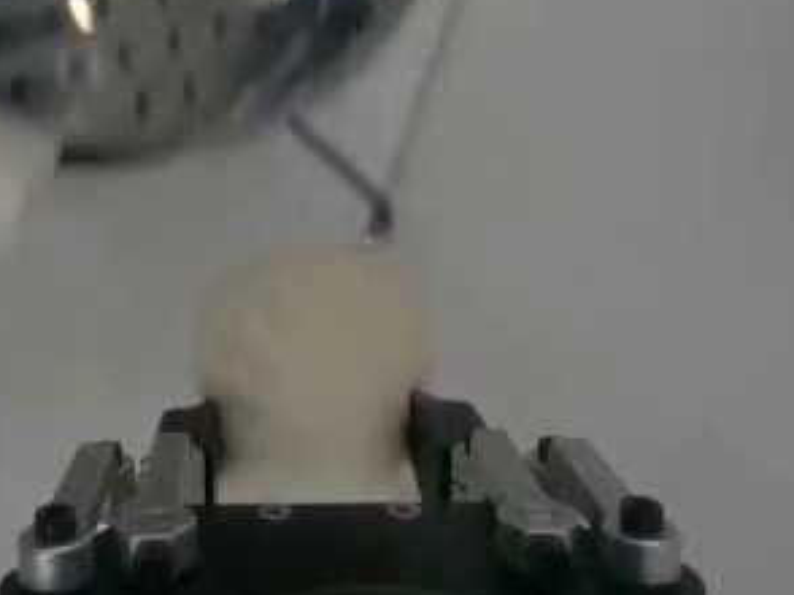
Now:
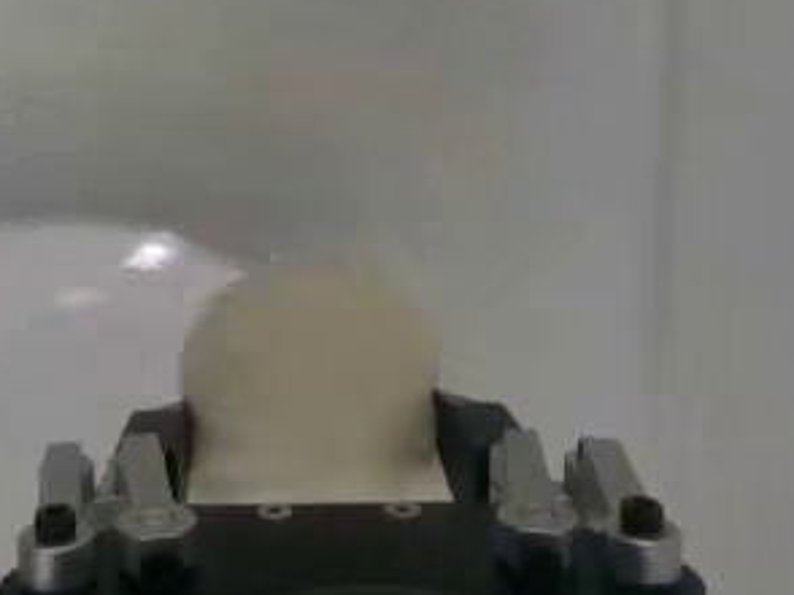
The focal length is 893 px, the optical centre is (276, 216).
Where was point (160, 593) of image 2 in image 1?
on the gripper
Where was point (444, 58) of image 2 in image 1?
[117, 328]
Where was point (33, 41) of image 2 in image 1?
out of view
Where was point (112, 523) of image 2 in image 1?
on the gripper
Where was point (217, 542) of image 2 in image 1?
on the gripper
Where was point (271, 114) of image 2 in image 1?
out of view
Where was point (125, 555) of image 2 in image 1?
on the gripper
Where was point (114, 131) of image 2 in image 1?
out of view
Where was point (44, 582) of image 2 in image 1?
on the gripper
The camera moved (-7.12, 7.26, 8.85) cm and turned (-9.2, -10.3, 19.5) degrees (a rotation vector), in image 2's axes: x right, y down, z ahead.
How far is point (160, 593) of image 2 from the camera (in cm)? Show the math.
In image 1: it moves with the camera, so can't triangulate
Depth ≈ 14.5 cm
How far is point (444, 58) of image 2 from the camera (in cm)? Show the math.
In image 1: (117, 328)
Lens distortion: small
Corrected for the turn = (117, 328) rotated by (9.2, 10.3, -19.5) degrees = (299, 205)
Shift in y = 205 - 58 = 147 px
Pixels from centre = 205 - 216 = -11 px
Depth = (focal length * move down - pixels from centre * move ahead) / shift = (893 * 7.26 - (-11) * 8.85) / 147 = (6483.18 - (-97.35)) / 147 = 6580.53 / 147 = 44.8 cm
